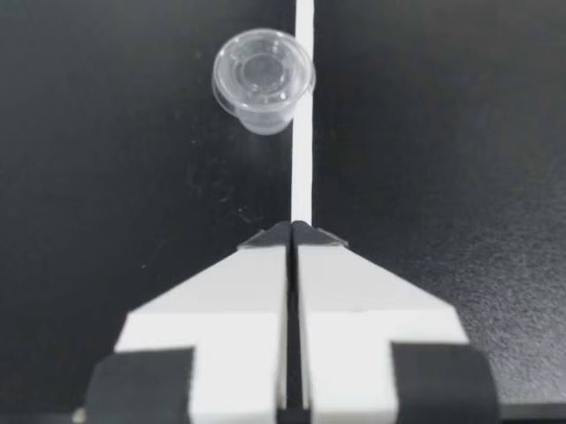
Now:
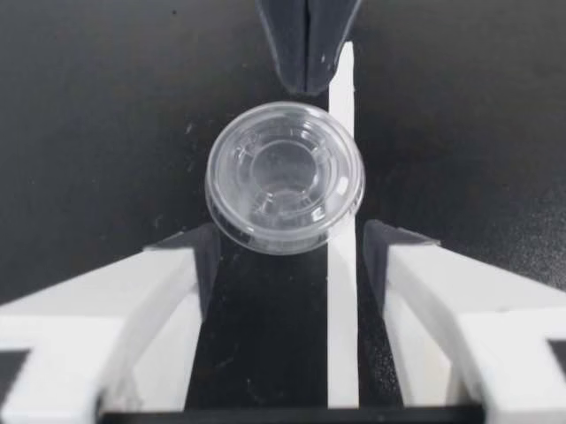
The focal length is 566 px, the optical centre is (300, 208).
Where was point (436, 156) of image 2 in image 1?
[368, 72]
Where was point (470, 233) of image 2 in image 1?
[388, 120]
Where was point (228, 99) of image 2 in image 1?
[226, 33]
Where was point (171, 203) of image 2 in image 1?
[187, 101]
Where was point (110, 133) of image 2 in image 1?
[144, 56]
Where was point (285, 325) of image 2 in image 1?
[264, 176]
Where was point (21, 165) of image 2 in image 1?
[83, 76]
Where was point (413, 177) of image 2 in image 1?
[352, 85]
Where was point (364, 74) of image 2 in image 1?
[321, 17]
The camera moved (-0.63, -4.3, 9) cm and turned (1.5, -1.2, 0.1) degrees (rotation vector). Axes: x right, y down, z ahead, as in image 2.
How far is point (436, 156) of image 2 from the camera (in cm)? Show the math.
Match in image 1: (368, 72)
Lens distortion: small
Corrected for the turn = (368, 72) rotated by (-1.5, 1.2, -0.1) degrees = (379, 87)
Parallax in y = 87 - 156 = -69 px
Pixels from centre = 87 - 208 = -121 px
Depth = (focal length * move down - pixels from centre * move ahead) / parallax = (566 * (-4.3) - (-121) * 9) / (-69) = (-2433.8 - (-1089)) / (-69) = -1344.8 / (-69) = 19.5 cm
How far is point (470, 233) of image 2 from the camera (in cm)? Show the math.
Match in image 1: (388, 120)
Lens distortion: small
Corrected for the turn = (388, 120) rotated by (-1.5, 1.2, -0.1) degrees = (400, 135)
Parallax in y = 135 - 233 = -98 px
Pixels from centre = 135 - 208 = -73 px
Depth = (focal length * move down - pixels from centre * move ahead) / parallax = (566 * (-4.3) - (-73) * 9) / (-98) = (-2433.8 - (-657)) / (-98) = -1776.8 / (-98) = 18.1 cm
